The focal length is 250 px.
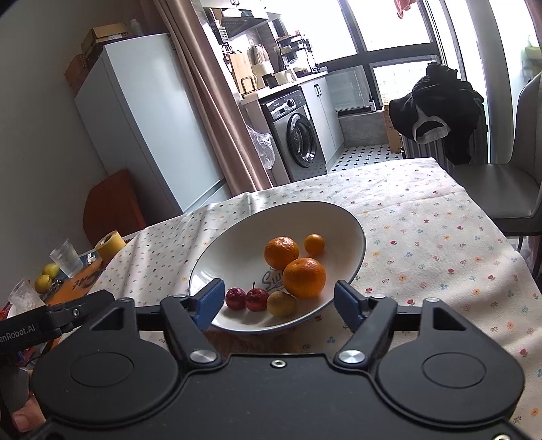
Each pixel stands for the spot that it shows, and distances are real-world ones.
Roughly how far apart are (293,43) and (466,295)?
9.368 feet

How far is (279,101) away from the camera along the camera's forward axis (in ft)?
5.376

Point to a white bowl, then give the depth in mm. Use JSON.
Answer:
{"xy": [237, 250], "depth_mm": 338}

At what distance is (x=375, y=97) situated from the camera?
229.1 centimetres

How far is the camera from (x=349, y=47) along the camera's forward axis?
2094 mm

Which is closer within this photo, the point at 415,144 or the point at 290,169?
the point at 415,144

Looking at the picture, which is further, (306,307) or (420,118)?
(420,118)

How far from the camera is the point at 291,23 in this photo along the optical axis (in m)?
2.161

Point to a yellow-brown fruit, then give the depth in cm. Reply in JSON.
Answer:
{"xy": [281, 304], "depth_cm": 22.7}

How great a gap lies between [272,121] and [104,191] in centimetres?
111.3

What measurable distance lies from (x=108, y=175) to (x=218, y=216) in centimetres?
112.8

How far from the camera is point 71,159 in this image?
997 millimetres

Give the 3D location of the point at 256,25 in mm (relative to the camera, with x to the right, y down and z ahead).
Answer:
(-208, -1858, 1833)

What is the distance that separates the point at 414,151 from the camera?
1.009 metres

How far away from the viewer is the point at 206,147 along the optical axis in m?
1.176

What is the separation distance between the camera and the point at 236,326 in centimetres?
22.0

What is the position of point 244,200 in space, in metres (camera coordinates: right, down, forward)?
(-0.071, -0.047, 0.518)

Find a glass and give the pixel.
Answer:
(68,259)

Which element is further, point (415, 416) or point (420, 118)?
point (420, 118)

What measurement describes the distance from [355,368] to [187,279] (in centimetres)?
33.3

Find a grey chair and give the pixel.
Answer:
(508, 190)
